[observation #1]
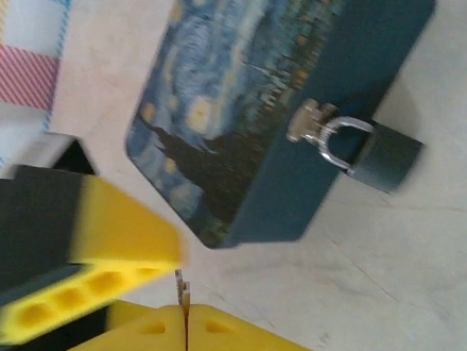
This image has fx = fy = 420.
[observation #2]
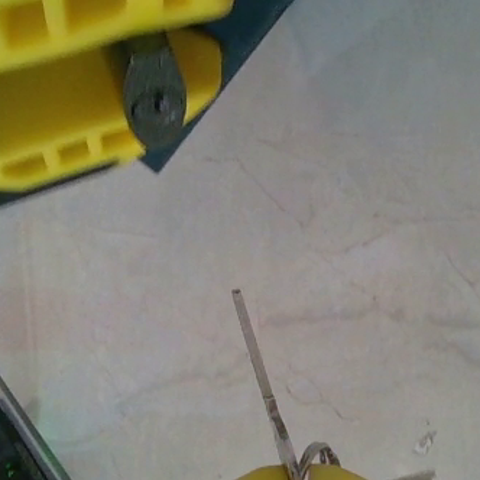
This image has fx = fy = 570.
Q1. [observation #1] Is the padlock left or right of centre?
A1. right

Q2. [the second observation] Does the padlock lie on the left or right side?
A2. left

